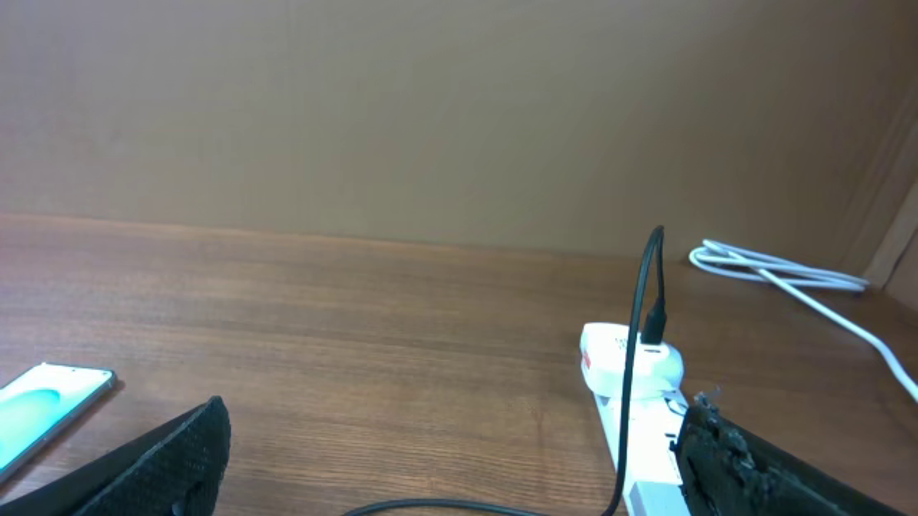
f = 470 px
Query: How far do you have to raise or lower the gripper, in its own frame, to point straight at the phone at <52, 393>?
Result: 16.1 cm down
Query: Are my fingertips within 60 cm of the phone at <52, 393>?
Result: yes
